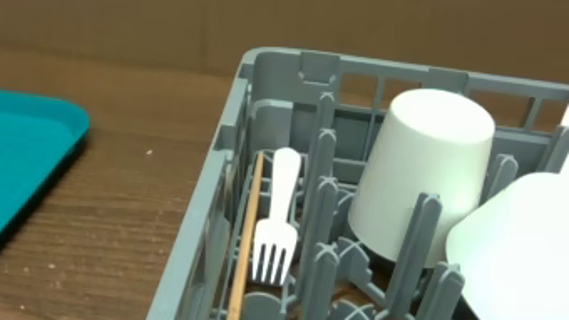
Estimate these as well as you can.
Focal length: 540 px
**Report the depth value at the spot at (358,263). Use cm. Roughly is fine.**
32 centimeters

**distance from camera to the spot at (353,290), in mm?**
335 millimeters

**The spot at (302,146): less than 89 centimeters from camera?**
yes

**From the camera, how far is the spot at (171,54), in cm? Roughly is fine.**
61 centimeters

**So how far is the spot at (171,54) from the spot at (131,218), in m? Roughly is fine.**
0.28 meters

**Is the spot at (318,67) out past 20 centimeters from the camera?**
yes

